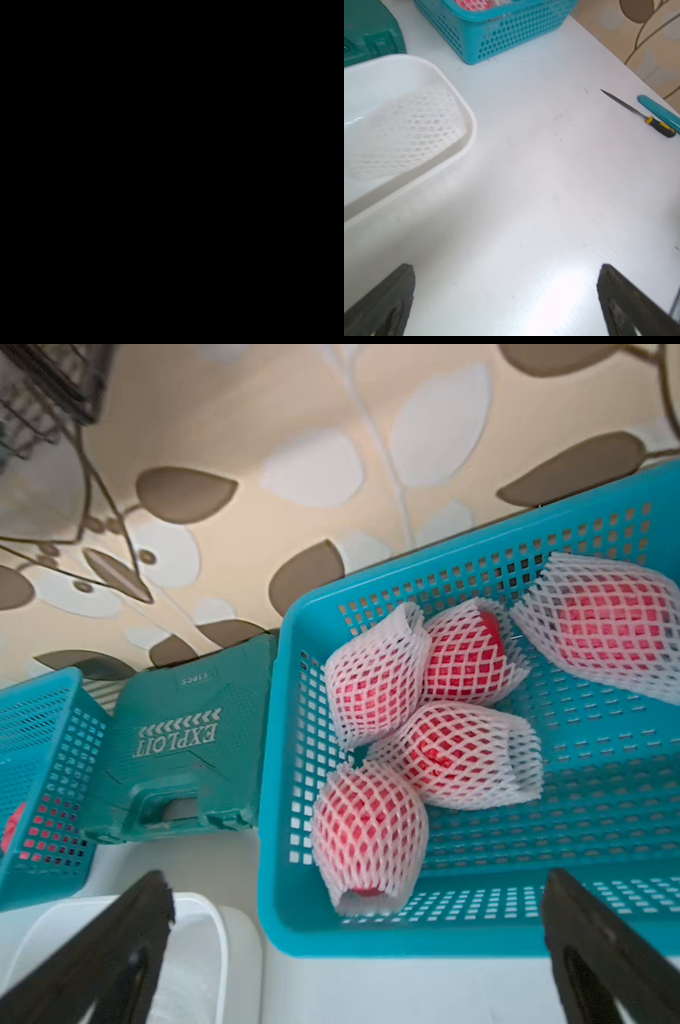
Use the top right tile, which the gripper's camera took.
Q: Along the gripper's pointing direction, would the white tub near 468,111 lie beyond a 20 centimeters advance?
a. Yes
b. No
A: b
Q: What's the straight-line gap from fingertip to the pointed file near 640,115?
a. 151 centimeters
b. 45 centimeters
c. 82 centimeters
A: b
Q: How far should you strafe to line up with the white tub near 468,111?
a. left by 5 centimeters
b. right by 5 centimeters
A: a
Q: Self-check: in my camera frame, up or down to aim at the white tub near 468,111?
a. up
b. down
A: a
